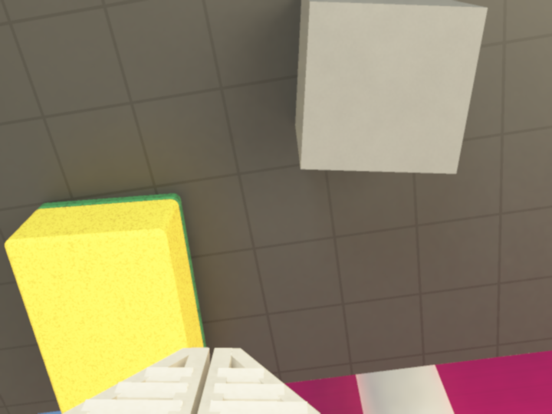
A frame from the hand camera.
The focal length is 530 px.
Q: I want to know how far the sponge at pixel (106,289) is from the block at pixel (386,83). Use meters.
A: 0.147 m
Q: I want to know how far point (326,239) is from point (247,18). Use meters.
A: 0.113 m
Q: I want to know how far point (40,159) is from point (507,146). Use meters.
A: 0.221 m
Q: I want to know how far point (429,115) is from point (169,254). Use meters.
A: 0.121 m
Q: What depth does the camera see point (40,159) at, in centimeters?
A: 24.9 cm
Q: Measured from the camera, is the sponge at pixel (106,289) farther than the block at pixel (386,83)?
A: Yes
